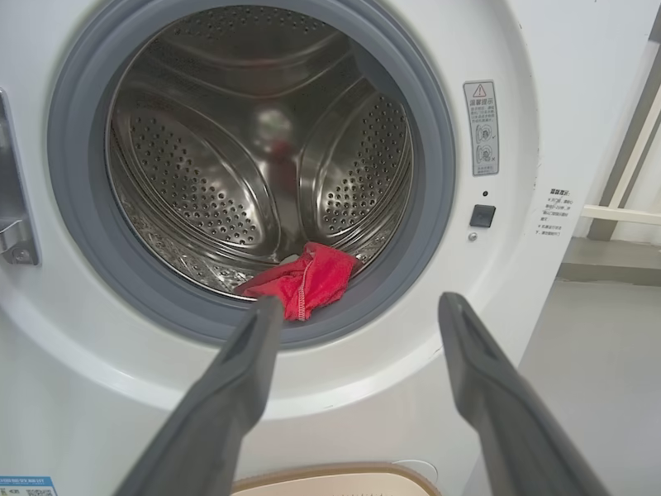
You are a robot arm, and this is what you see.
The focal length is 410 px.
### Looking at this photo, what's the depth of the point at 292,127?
Around 0.646 metres

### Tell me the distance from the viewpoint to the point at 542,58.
Around 0.296 metres

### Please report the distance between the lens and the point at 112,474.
Around 0.444 metres

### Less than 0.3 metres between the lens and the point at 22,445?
No

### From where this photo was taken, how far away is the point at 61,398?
Around 0.388 metres

